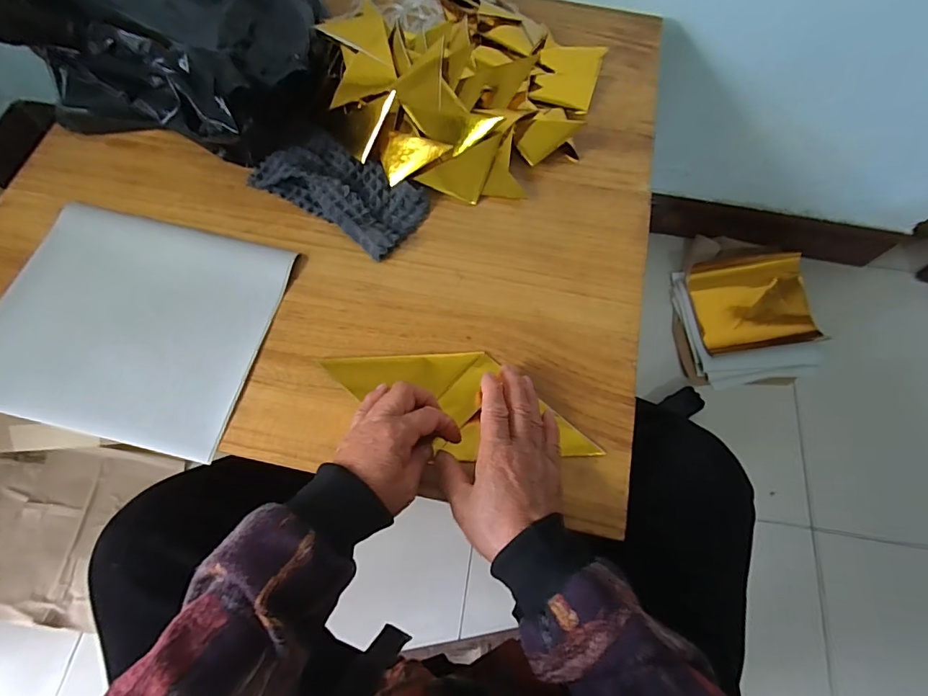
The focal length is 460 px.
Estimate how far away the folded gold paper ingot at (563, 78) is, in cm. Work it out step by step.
Opposite edges: (597, 46), (580, 113)
Real size ≈ 8.3 cm
Size in pixels = √((597 - 580)² + (113 - 46)²) = 69 px
Depth = focal length × real size / size in pixels = 460 × 8.3 / 69 = 55.3 cm
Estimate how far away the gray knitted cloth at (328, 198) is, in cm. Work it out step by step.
Opposite edges: (277, 150), (414, 232)
Real size ≈ 16.9 cm
Size in pixels = √((414 - 277)² + (232 - 150)²) = 160 px
Depth = focal length × real size / size in pixels = 460 × 16.9 / 160 = 48.6 cm
